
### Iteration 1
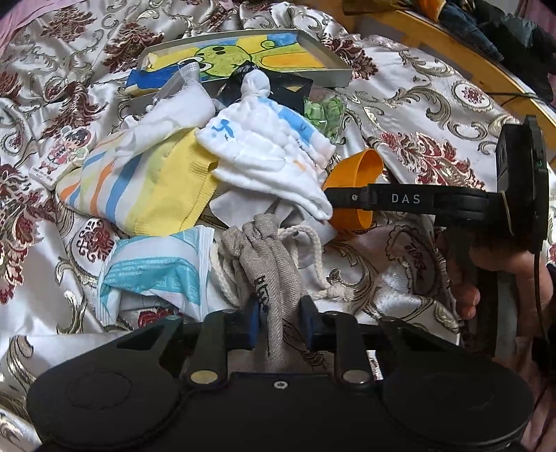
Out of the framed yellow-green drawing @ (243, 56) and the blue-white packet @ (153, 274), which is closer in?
blue-white packet
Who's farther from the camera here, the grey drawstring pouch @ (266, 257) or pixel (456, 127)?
pixel (456, 127)
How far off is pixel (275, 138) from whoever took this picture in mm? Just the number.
215
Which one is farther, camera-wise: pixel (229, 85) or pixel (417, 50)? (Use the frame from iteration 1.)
pixel (417, 50)
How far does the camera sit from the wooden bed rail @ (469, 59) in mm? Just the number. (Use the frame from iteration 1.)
343

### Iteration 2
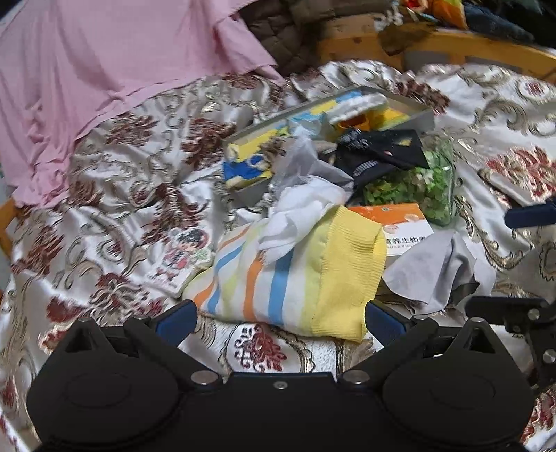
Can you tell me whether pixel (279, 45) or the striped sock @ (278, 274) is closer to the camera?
striped sock @ (278, 274)
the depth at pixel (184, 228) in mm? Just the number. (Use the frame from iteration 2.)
314
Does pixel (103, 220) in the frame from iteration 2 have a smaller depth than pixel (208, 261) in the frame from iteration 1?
No.
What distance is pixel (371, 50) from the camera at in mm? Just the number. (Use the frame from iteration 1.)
394
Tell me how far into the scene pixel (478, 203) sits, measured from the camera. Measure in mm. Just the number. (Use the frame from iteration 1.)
126
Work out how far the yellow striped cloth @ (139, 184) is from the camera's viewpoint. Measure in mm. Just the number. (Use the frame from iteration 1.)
178
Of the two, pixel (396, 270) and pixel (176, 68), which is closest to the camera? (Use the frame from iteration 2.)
pixel (396, 270)
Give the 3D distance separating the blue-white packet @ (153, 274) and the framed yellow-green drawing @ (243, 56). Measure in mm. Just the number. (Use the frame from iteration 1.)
479
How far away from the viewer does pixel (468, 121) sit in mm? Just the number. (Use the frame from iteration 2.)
346
